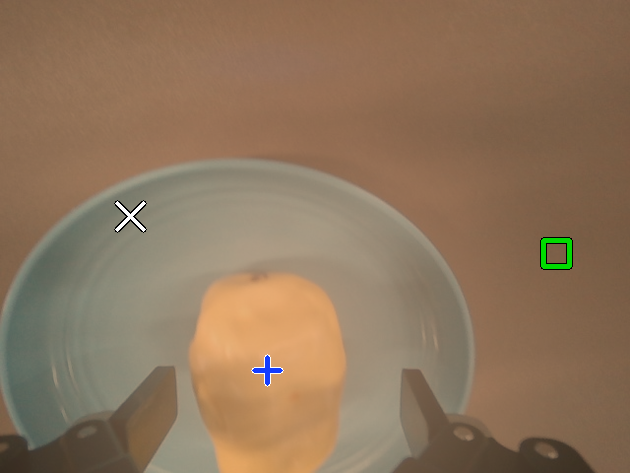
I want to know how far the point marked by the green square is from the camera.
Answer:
18.3 centimetres
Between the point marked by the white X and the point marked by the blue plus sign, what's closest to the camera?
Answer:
The point marked by the blue plus sign
